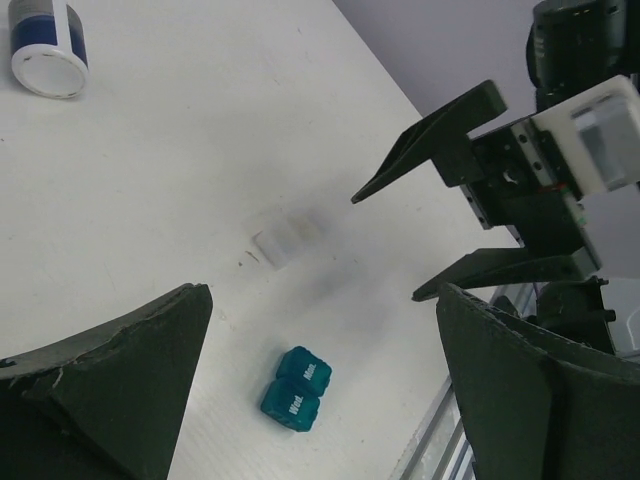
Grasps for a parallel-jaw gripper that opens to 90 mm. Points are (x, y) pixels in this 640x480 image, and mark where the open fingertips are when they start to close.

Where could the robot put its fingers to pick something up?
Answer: [[261, 369], [320, 409]]

